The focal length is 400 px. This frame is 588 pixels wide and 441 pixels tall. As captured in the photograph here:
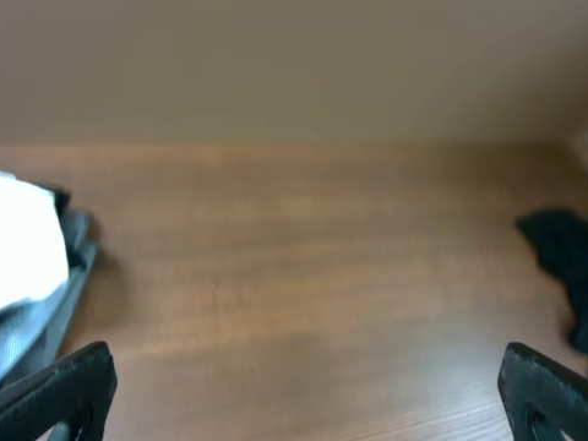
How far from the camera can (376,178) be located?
771 millimetres

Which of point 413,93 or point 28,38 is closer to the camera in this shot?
point 28,38

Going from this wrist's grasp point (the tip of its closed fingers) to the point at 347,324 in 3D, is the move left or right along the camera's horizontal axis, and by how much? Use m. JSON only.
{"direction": "right", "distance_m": 0.074}

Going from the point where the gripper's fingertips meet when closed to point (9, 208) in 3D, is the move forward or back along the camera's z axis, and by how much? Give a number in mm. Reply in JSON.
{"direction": "forward", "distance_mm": 325}

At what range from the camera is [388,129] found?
80.5 cm

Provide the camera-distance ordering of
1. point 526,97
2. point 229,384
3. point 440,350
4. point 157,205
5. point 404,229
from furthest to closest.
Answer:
1. point 526,97
2. point 404,229
3. point 157,205
4. point 440,350
5. point 229,384

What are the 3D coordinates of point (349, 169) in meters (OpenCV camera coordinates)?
(0.109, -0.099, 0.771)

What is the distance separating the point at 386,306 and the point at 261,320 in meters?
0.192

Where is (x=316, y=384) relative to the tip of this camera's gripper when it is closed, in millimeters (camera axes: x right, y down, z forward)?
(27, 177, 416)

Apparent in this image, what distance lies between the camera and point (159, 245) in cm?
59.1

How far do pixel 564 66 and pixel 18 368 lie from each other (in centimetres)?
99.0

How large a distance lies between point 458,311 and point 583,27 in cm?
54.9

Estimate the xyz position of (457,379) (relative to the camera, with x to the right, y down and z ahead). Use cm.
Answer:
(23.2, 22.5, 55.1)

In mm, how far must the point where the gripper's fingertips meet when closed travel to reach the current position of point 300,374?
452

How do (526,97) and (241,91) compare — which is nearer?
(241,91)

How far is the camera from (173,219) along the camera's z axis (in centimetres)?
62.3

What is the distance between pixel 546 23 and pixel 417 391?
2.097 ft

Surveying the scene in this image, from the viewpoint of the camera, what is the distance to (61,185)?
62.1cm

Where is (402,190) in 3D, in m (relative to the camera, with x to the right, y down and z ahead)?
(0.211, -0.058, 0.764)

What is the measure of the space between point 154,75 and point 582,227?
2.715 ft

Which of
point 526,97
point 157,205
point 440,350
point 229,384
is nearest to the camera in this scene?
point 229,384

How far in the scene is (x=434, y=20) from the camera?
61.2cm

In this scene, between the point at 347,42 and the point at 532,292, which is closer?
the point at 347,42

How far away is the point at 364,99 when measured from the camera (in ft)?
2.380

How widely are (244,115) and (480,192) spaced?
1.648 feet

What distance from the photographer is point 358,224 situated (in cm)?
68.9

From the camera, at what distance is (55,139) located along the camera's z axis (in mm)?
659
